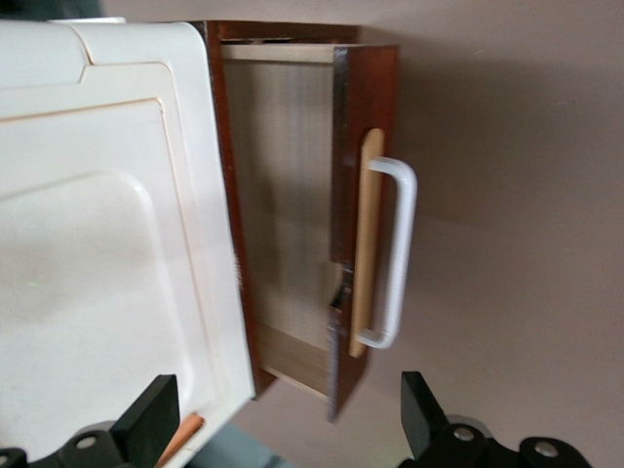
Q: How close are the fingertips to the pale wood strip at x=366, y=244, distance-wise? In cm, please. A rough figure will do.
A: 15 cm.
